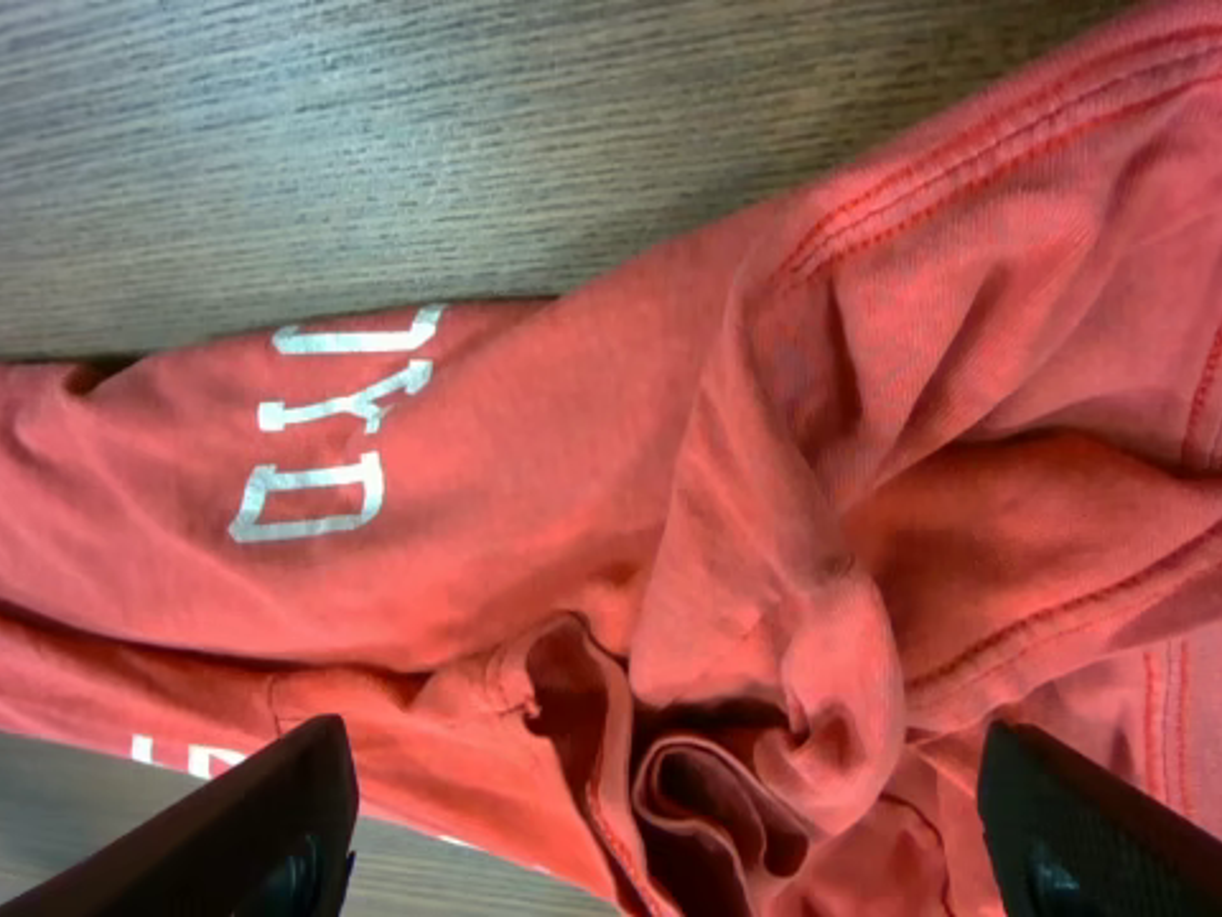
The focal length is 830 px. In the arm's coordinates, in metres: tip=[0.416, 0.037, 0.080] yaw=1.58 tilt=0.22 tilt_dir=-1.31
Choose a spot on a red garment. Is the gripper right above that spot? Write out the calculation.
Red garment: pixel (747, 518)
Spot straight below the gripper: (754, 509)
Offset right in the image ≈ -0.002 m
Offset up in the image ≈ -0.002 m
Image right, in the arm's axes = (cos(yaw), sin(yaw)) = (cos(1.58), sin(1.58)) = (-0.009, 1.000)
Image up, in the arm's axes = (-sin(yaw), cos(yaw)) = (-1.000, -0.009)
Move = offset right × image right + offset up × image up = -0.002 × (-0.009, 1.000) + (-0.002) × (-1.000, -0.009) = (0.002, -0.002) m
Target = tip + move = (0.416, 0.037) + (0.002, -0.002) = (0.418, 0.035) m
Distance to move = √(0.002² + (-0.002)²) = 0.003 m
Lined up (within 0.02 m)? 0.003 < 0.02, so yes
